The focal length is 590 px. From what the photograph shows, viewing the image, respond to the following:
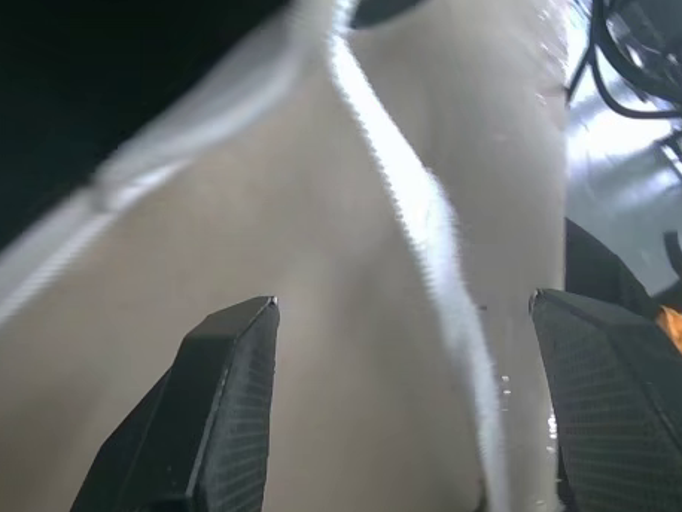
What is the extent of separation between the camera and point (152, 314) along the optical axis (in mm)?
129

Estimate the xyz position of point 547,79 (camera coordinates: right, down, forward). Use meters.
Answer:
(0.127, -0.108, 0.363)

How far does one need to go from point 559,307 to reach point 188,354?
57mm

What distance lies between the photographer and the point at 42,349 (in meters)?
0.11

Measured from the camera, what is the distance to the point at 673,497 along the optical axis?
5.8 cm

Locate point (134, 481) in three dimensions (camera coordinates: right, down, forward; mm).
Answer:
(-21, 23, 60)

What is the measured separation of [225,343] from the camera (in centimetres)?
7.8

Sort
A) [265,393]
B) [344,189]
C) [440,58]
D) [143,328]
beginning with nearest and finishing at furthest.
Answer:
1. [265,393]
2. [143,328]
3. [344,189]
4. [440,58]

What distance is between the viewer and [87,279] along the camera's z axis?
12.3cm

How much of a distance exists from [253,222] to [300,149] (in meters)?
0.04

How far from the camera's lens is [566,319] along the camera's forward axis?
0.09 m

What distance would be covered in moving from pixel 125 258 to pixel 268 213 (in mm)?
46

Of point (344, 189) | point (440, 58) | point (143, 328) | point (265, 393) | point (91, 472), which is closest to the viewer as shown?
point (91, 472)

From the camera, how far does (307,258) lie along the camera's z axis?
0.548 feet

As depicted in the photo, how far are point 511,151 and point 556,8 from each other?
20.3 centimetres

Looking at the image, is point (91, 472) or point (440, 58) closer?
point (91, 472)

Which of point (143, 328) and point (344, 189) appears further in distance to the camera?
point (344, 189)

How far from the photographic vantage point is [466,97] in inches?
11.00

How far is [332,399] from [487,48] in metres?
0.24

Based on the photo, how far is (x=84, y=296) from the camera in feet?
0.40

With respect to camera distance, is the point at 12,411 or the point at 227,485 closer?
the point at 227,485

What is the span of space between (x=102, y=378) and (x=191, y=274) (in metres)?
0.03

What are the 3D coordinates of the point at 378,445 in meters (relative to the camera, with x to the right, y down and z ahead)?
(0.010, 0.050, 0.150)
